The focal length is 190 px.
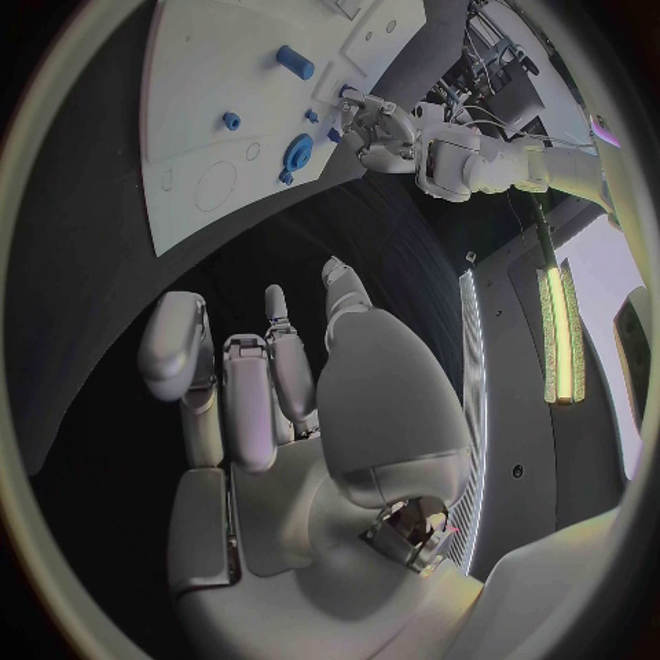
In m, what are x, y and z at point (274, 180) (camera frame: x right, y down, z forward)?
(-0.089, -0.211, 0.279)

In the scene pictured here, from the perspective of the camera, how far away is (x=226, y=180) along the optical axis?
0.622 ft

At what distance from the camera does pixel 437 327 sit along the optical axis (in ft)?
4.868

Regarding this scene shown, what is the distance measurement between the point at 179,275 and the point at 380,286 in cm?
112.2

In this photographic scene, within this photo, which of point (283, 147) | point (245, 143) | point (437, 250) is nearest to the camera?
point (245, 143)

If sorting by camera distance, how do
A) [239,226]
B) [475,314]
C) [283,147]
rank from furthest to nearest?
1. [475,314]
2. [239,226]
3. [283,147]

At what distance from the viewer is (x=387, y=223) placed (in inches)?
62.53

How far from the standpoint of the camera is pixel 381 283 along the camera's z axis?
119.5cm

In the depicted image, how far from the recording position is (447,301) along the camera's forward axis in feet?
6.019

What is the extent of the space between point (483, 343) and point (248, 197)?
227.1 cm

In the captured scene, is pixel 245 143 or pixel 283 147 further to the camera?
pixel 283 147

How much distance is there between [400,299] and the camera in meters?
1.274

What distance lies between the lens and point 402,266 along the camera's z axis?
4.771 feet

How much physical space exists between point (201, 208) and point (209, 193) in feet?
0.063

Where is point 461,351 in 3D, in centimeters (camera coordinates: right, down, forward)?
(145.7, 17.6, 166.3)

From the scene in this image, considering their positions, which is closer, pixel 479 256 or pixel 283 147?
pixel 283 147

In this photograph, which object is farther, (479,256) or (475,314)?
(479,256)

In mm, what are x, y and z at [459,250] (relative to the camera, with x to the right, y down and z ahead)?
(2199, -1043, 2445)

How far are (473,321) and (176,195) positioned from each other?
2.608m

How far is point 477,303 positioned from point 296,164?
8.921ft

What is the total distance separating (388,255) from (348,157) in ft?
3.341

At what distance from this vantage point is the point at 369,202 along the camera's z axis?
1529 mm

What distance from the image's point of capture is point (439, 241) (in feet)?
8.298
